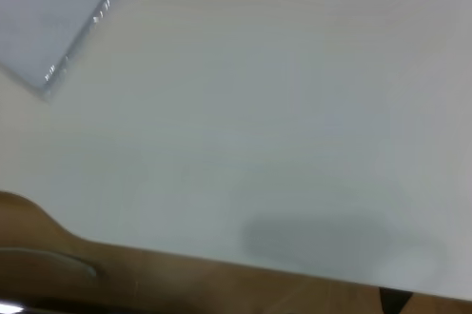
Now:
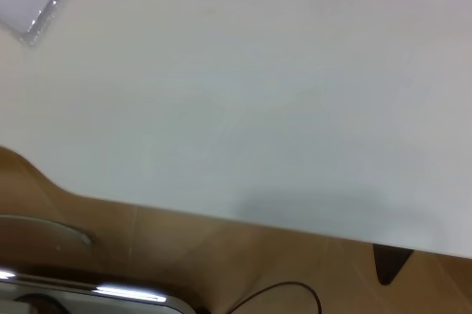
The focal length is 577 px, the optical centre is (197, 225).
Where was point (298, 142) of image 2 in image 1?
[299, 189]
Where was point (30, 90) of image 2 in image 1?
[43, 141]
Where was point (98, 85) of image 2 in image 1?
[108, 135]
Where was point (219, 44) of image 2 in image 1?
[223, 97]
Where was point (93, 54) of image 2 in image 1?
[103, 107]
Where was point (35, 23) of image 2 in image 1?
[49, 78]
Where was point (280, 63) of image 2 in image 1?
[281, 114]
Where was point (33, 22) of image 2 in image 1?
[47, 77]
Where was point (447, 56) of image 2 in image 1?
[441, 108]
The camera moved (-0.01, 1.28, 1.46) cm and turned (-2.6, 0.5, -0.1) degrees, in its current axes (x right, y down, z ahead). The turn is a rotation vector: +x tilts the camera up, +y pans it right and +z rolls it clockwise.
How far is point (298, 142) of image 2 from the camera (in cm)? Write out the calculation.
In image 1: (299, 189)
Lens distortion: small
Without the rotation = (299, 189) rotated by (2.6, -0.5, 0.1) degrees = (294, 163)
Parallax in y = 163 − 142 = 21 px
Pixels from centre = 163 − 225 = -62 px
Depth = (focal length × move down − pixels from centre × move ahead) ÷ parallax = (577 × 1.28 − (-62) × 1.46) ÷ 21 = (738.56 − (-90.52)) ÷ 21 = 829.08 ÷ 21 = 39.5 cm
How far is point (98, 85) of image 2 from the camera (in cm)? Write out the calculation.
In image 1: (108, 135)
Lens distortion: small
Without the rotation = (108, 135) rotated by (2.6, -0.5, 0.1) degrees = (102, 108)
Parallax in y = 108 − 85 = 23 px
Pixels from centre = 108 − 225 = -117 px
Depth = (focal length × move down − pixels from centre × move ahead) ÷ parallax = (577 × 1.28 − (-117) × 1.46) ÷ 23 = (738.56 − (-170.82)) ÷ 23 = 909.38 ÷ 23 = 39.5 cm
